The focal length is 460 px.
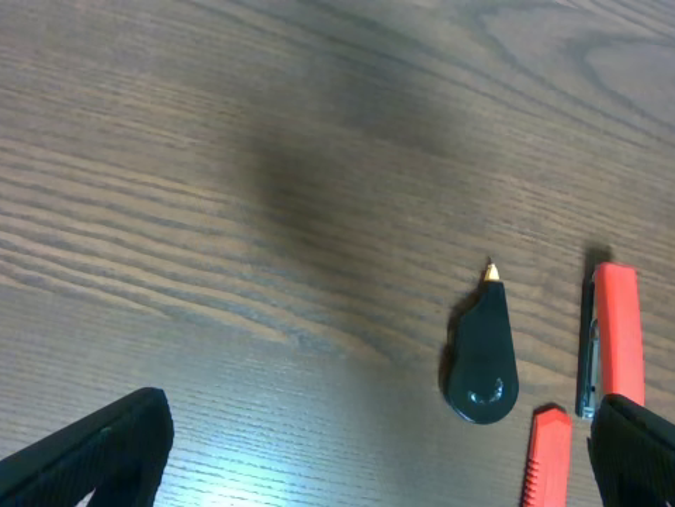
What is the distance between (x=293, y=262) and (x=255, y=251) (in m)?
0.024

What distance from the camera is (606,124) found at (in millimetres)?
324

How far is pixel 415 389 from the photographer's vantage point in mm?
284

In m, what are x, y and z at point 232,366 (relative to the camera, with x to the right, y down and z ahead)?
(-0.062, 0.068, 0.279)

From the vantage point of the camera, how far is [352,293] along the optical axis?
291 mm

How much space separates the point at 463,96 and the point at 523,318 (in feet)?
0.530

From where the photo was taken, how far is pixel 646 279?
0.307m

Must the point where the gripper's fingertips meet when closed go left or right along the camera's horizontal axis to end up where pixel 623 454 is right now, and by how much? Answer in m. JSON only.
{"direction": "right", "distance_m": 0.045}

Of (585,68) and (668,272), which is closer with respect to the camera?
(668,272)

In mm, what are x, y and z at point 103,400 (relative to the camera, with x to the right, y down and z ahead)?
(-133, 84, 272)

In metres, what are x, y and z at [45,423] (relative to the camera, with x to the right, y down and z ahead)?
(-0.162, 0.095, 0.268)

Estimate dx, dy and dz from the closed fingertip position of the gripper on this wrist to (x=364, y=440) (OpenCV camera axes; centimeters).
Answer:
(0.9, 8.0, 18.3)

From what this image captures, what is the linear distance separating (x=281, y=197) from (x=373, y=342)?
0.109 metres

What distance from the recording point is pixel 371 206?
301mm

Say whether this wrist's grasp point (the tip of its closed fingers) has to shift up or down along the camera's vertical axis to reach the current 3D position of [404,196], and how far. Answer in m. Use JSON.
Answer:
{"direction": "up", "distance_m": 0.072}

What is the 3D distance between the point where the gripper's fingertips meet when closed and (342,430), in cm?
19.7

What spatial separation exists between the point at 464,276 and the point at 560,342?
0.080 metres

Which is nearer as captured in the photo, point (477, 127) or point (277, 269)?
point (277, 269)

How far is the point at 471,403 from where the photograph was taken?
26.7 centimetres

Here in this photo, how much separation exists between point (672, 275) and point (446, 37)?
0.785 feet

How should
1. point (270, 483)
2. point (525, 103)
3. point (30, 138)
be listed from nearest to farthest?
point (270, 483), point (30, 138), point (525, 103)

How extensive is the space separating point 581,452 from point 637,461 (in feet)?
0.842

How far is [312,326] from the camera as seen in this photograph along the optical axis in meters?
0.286

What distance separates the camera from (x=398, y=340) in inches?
11.35

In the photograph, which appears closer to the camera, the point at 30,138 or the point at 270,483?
the point at 270,483

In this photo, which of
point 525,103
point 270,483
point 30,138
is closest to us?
point 270,483

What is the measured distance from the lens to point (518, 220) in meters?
0.307
